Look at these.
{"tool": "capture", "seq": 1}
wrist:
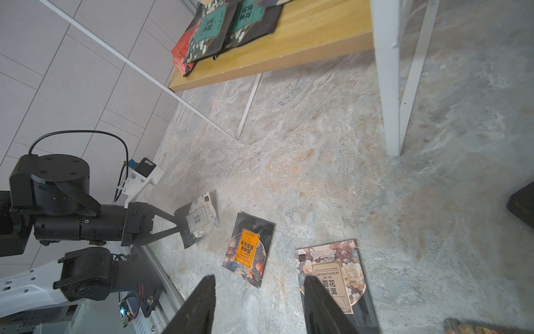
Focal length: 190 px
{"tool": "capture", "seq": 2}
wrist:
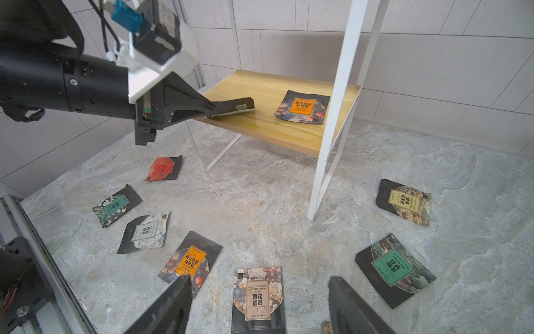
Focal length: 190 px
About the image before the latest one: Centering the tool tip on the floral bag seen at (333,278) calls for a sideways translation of nine centimetres to the right.
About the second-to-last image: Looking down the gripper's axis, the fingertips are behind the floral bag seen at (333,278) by nine centimetres.
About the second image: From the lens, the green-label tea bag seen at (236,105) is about thirty-two centimetres away.
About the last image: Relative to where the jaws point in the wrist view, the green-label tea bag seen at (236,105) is five centimetres up.
